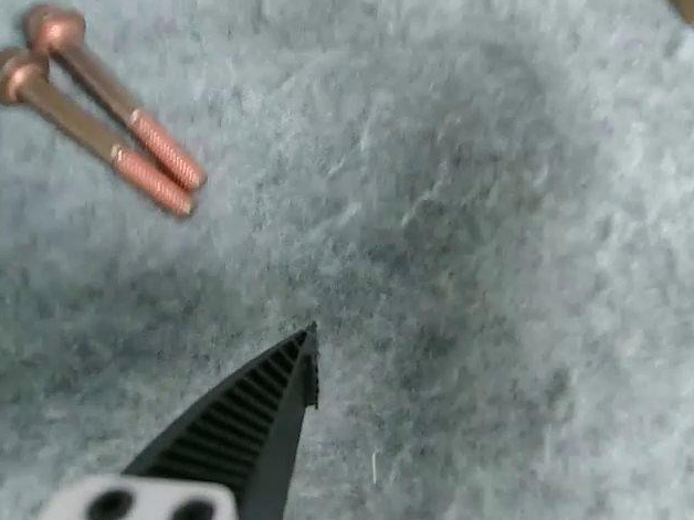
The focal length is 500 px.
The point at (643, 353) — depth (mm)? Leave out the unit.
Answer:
191
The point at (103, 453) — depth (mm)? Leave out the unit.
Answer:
152
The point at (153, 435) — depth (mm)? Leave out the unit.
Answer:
157
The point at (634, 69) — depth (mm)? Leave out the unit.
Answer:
222
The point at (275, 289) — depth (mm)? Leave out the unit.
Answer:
172
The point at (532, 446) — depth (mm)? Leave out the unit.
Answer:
175
